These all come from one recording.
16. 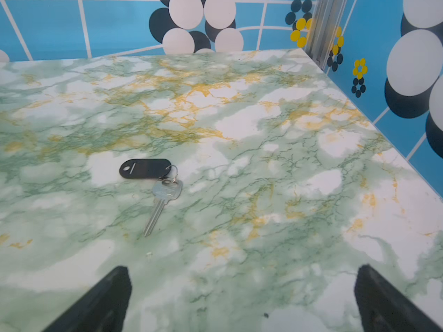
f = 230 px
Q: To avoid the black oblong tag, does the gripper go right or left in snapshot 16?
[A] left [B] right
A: B
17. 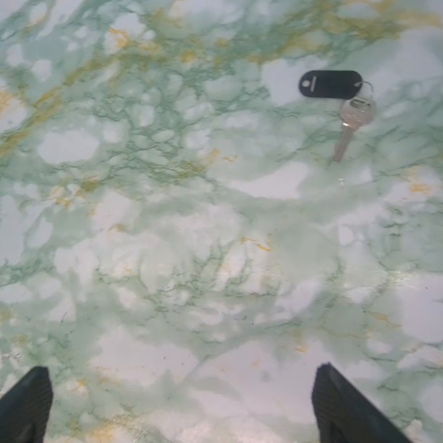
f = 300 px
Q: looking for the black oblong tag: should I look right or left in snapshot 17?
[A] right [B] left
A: A
